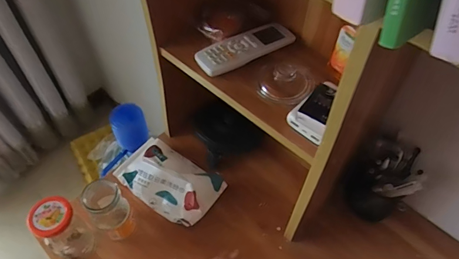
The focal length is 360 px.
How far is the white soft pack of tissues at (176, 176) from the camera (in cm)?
64.8
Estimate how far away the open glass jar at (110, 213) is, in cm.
57.3
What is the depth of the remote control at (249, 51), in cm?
53.9
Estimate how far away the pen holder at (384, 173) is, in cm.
59.4
